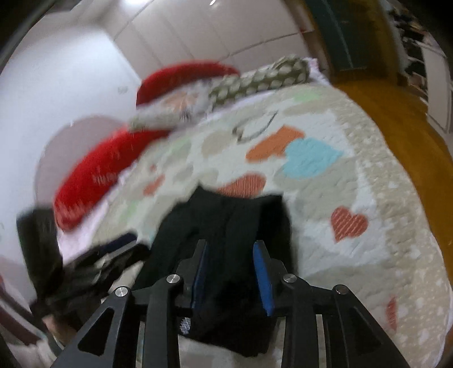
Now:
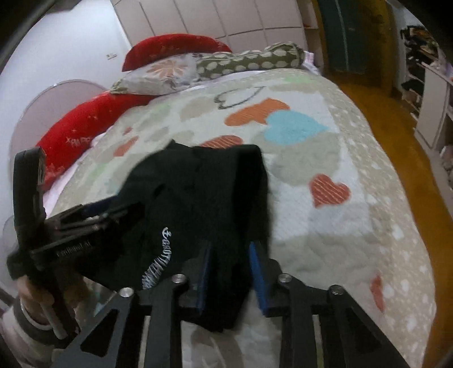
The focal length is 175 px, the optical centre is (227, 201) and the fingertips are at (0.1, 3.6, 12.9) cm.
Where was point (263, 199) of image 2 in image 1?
[286, 238]
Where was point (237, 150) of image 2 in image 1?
[260, 201]
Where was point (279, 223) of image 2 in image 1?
[304, 260]
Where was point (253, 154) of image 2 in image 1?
[274, 203]
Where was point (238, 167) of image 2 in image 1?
[263, 216]
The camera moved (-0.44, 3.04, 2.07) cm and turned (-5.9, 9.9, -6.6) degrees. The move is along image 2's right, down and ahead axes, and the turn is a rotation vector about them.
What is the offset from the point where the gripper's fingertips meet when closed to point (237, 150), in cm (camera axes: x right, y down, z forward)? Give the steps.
Match in image 1: (260, 201)
Lens distortion: small
With the camera's turn undone = (260, 201) rotated by (5.9, -9.9, 6.6) degrees = (230, 185)
Parallax in y = 185 − 150 = 35 px
Pixels from centre = 185 − 201 = -16 px
Depth = (focal length × move down − pixels from centre × move ahead) / parallax = (175 × 3.04 − (-16) × 2.07) / 35 = (532 − (-33.12)) / 35 = 565.12 / 35 = 16.1 cm
Right of the camera = (x − centre x) × depth / focal length = (237 − 227) × 16.1 / 175 = 0.9 cm
Down from the camera = (y − centre y) × depth / focal length = (150 − 201) × 16.1 / 175 = -4.7 cm
Offset = (right, down, depth) − fingertips = (0.9, -4.7, 16.1) − (0.1, 3.6, 12.9) = (0.8, -8.3, 3.2) cm
Between the fingers? no
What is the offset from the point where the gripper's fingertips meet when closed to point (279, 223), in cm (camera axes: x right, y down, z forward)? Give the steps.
Match in image 1: (304, 260)
Lens distortion: too large to triangulate
Estimated depth ≈ 15.6 cm
Right of the camera ≈ 4.8 cm
Down from the camera ≈ 2.0 cm
Offset = (right, down, depth) − fingertips = (4.8, 2.0, 15.6) − (0.1, 3.6, 12.9) = (4.7, -1.6, 2.7) cm
Between the fingers? no
